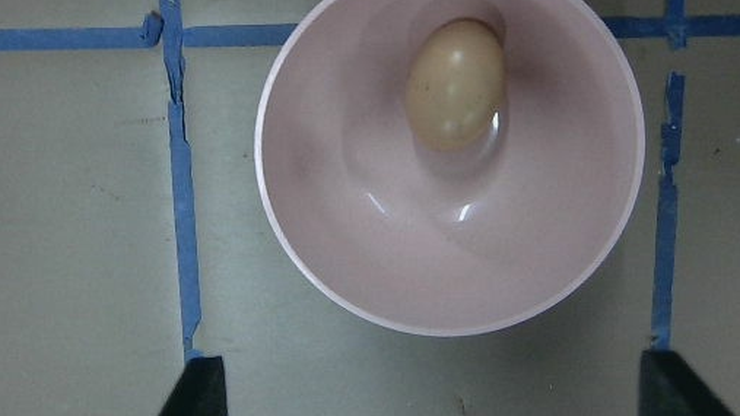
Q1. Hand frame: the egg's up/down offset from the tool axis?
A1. 0.057 m up

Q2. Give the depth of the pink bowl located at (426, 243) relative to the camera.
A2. 0.316 m

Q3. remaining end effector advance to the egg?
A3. 0.129 m

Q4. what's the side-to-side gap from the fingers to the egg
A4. 0.020 m right

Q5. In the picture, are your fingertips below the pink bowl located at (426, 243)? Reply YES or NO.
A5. YES

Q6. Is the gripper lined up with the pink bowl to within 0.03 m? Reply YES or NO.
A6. YES

